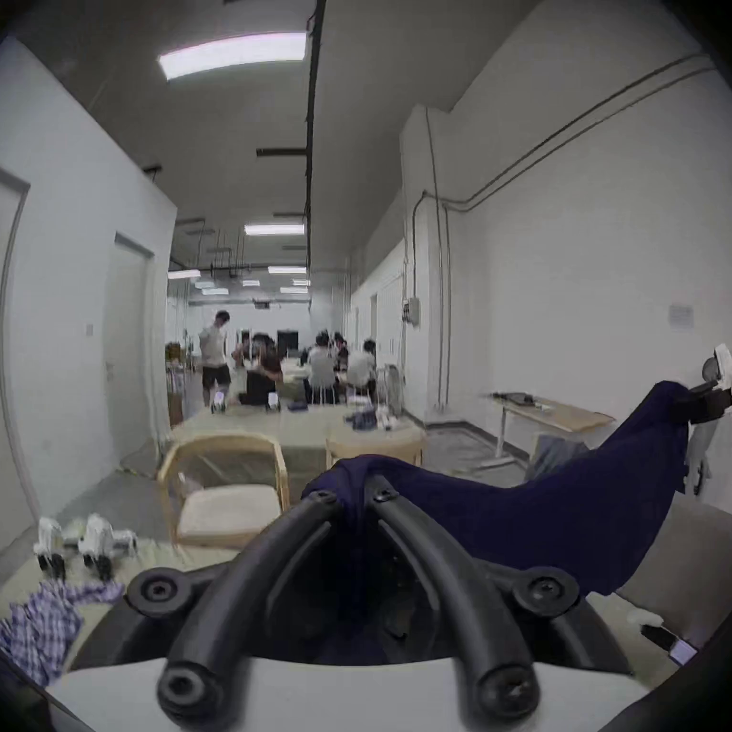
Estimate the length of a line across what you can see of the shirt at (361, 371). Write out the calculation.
Real size ≈ 59.0 cm
Edge pixels: (361, 351), (361, 386)
Size in the image = 386 - 351 = 35 px
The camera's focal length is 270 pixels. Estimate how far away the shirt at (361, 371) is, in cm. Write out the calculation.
Depth = focal length * real size / size in the image = 270 * 59.0 / 35 = 455.1 cm
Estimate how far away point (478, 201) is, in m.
3.043
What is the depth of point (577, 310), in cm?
178.1
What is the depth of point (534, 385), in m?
2.366
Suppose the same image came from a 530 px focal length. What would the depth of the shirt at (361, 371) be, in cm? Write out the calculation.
Depth = focal length * real size / size in the image = 530 * 59.0 / 35 = 893.4 cm
